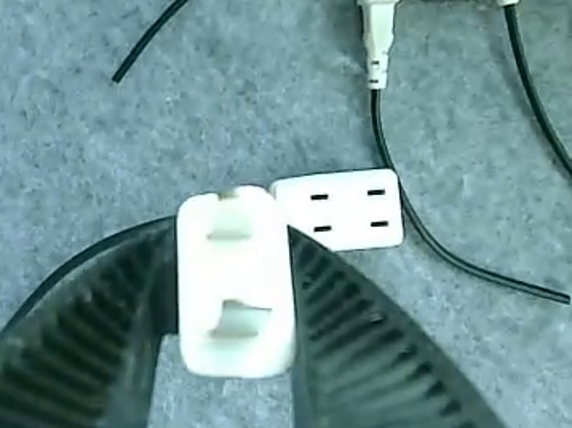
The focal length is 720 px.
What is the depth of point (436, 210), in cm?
29.5
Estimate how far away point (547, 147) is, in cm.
30.1
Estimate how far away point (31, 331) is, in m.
0.095
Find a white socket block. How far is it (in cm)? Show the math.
Pixel: (235, 296)
Opposite edges: (231, 192), (239, 376)
Span in pixels = √((239 − 231)² + (376 − 192)²) = 184 px
Physical span ≈ 2.7 cm
Depth = focal length × physical span ÷ span in pixels = 720 × 2.7 ÷ 184 = 10.6 cm
